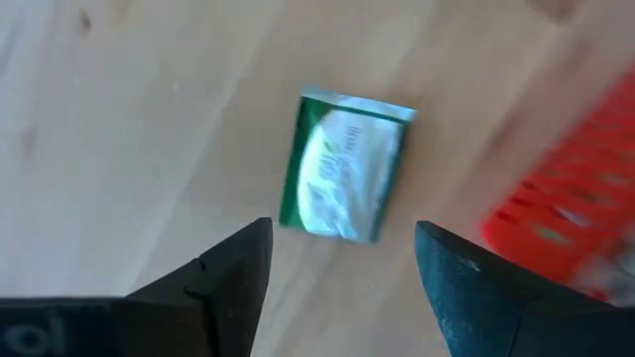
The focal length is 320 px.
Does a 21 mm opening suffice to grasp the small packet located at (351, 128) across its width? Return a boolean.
false
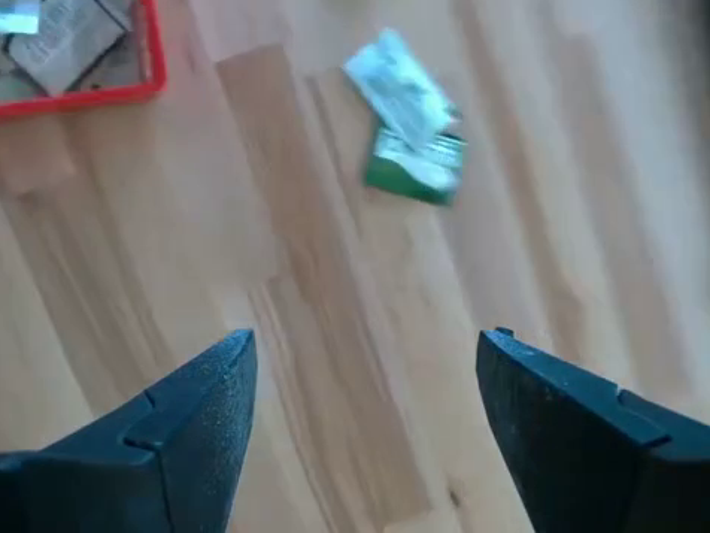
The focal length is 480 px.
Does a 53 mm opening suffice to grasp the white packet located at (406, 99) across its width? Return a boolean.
true
